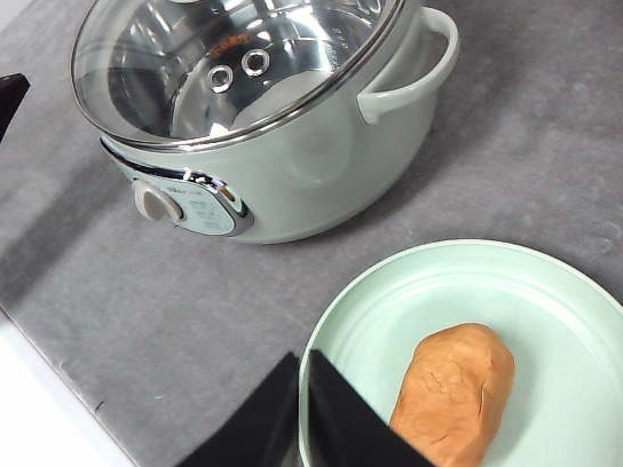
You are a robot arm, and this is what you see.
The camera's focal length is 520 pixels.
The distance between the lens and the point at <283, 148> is thirty centimetres.
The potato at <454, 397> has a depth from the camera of twenty-seven centimetres.
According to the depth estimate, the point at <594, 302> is thirty centimetres from the camera.
